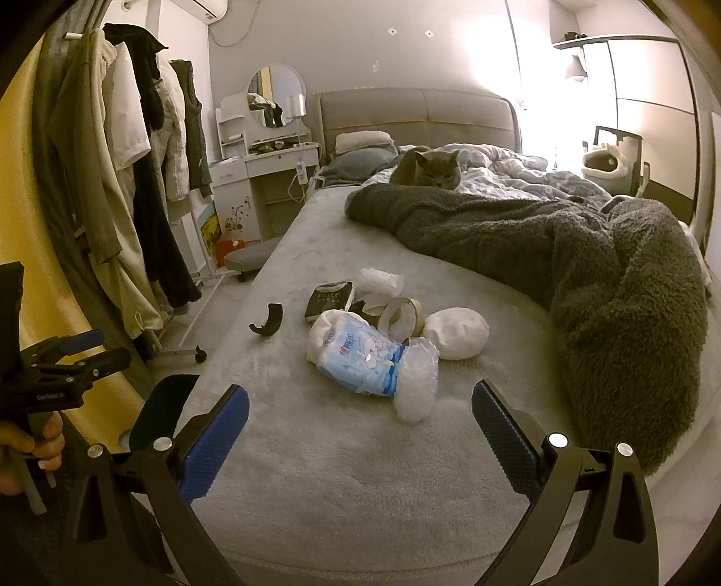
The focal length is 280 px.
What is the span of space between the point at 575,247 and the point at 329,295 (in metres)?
0.30

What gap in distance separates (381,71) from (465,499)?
7.439 feet

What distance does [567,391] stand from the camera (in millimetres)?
197

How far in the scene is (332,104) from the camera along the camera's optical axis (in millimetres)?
1508

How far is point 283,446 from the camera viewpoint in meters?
0.20

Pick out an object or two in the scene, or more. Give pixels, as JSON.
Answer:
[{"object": "clear wrapper", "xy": [417, 377]}]

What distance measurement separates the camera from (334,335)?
23.7cm

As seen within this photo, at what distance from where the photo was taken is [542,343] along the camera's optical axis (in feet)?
0.84

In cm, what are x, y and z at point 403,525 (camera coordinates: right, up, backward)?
(2.9, -14.5, -13.7)

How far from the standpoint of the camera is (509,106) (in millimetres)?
1502

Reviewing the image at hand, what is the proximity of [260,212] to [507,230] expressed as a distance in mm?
1772

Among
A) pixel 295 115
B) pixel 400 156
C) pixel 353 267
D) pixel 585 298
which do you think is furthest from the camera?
pixel 295 115

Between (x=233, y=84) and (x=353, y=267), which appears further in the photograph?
(x=233, y=84)

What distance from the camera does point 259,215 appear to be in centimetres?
176.9

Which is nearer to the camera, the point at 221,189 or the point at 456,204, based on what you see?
the point at 456,204

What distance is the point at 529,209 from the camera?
43.8 cm

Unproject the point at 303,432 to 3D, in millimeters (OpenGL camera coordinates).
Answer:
(-47, -106, -208)

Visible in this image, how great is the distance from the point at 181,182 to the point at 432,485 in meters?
1.32
